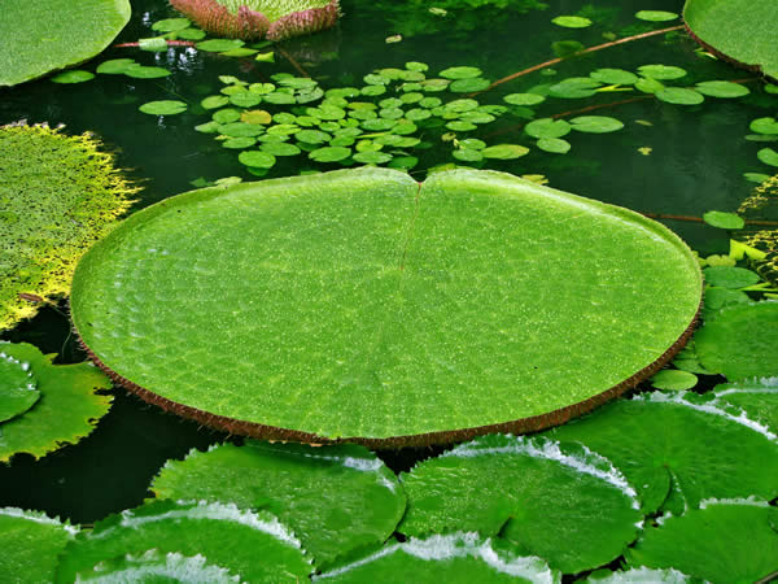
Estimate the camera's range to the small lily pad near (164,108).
roughly 359.8 cm

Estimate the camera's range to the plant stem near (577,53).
roughly 396.6 cm

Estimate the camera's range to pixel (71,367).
roughly 264.2 cm

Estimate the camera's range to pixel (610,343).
roughly 256.5 cm

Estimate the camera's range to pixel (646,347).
roughly 256.3 cm

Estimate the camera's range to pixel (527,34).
roughly 417.4 cm

